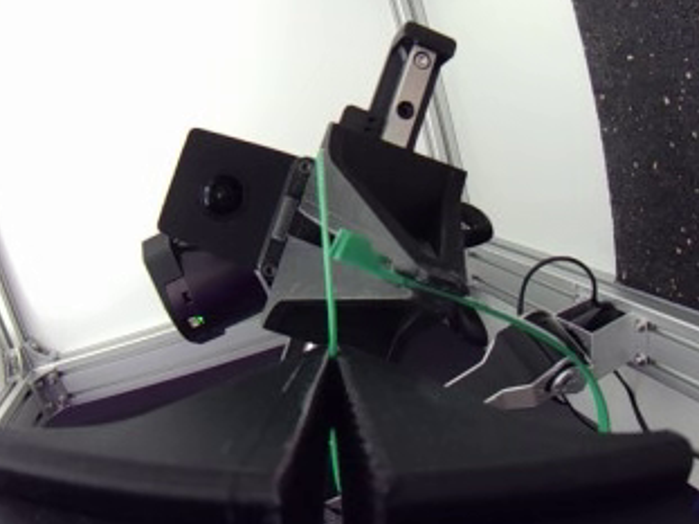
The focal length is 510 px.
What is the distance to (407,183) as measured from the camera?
0.220 meters

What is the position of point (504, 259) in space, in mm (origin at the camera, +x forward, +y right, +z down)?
(695, 217, -1)

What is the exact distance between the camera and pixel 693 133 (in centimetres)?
34.3

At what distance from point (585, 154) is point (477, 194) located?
11.25 inches

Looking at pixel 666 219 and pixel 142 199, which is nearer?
pixel 666 219

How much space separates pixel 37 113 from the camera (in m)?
0.640

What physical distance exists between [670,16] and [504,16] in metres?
0.261

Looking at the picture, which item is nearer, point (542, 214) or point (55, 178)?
point (542, 214)

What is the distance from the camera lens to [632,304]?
1.500 feet

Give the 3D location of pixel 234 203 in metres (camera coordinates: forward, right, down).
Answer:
(0.242, -0.056, -0.028)

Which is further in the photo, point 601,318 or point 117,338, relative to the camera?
point 117,338

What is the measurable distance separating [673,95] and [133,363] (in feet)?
2.554

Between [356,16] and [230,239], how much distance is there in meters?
0.628

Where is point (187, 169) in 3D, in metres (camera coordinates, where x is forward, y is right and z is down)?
(0.241, -0.080, -0.045)

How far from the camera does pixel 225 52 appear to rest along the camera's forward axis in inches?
27.61

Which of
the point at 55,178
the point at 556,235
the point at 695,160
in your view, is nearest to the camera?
the point at 695,160

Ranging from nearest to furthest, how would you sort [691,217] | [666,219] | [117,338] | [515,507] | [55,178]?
[515,507], [691,217], [666,219], [55,178], [117,338]

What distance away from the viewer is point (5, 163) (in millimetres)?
642

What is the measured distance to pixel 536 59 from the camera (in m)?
0.523

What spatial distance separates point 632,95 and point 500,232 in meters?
0.368

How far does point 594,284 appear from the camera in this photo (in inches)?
18.79

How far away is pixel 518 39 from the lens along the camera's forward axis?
0.540 meters

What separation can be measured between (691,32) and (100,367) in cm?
85.4
